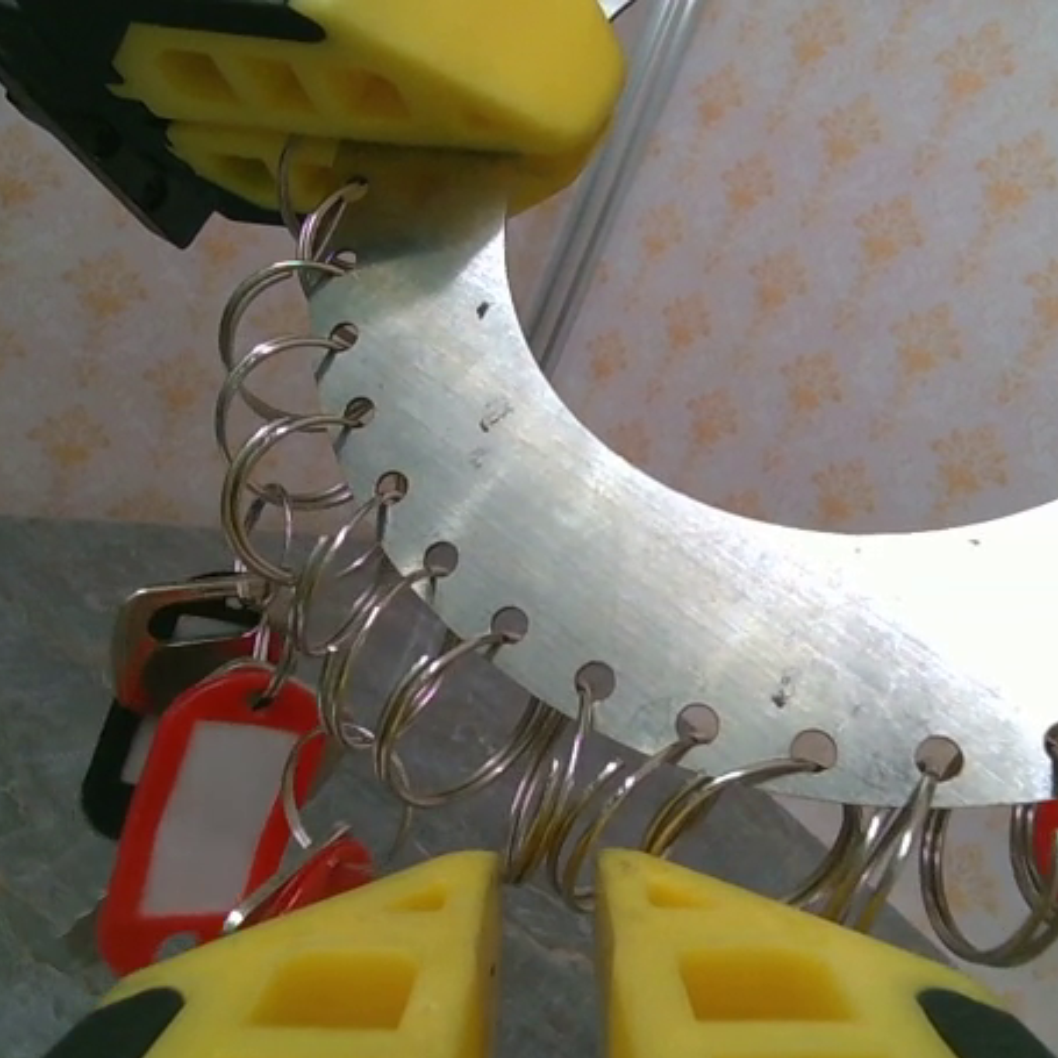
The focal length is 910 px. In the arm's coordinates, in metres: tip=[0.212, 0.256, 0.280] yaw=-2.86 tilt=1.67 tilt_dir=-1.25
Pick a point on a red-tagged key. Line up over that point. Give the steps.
Red-tagged key: at (205, 835)
Where the gripper would land: (552, 892)
Error right in the picture ≈ -0.039 m
Error up in the picture ≈ 0.031 m
Picture right, in the arm's axes = (cos(yaw), sin(yaw)) = (cos(-2.86), sin(-2.86)) = (-0.961, -0.278)
Picture up, in the arm's axes = (-sin(yaw), cos(yaw)) = (0.278, -0.961)
Move = error right × picture right + error up × picture up = -0.039 × (-0.961, -0.278) + 0.031 × (0.278, -0.961) = (0.046, -0.019) m
New position = tip + move = (0.212, 0.256) + (0.046, -0.019) = (0.258, 0.237) m
Distance to move = √(0.046² + (-0.019)²) = 0.050 m
Lined up already (within 0.02 m)? 0.050 ≥ 0.02, so no
